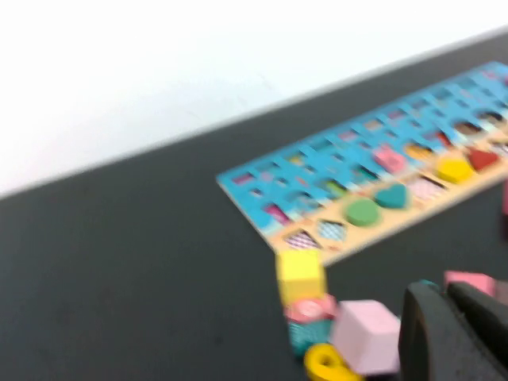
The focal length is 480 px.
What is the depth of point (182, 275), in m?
0.475
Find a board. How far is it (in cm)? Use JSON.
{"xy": [298, 194], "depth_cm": 54.7}
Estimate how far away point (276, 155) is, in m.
0.618
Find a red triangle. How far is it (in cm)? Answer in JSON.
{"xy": [480, 159], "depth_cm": 54.2}
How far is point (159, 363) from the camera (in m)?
0.397
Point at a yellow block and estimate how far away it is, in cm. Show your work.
Pixel: (300, 271)
Endpoints: (296, 250), (304, 298)
Span in the image = √((304 - 296)² + (298 - 250)²) = 49 px
True span ≈ 4.3 cm
Depth = focal length × true span / span in the image = 480 × 4.3 / 49 = 42.1 cm
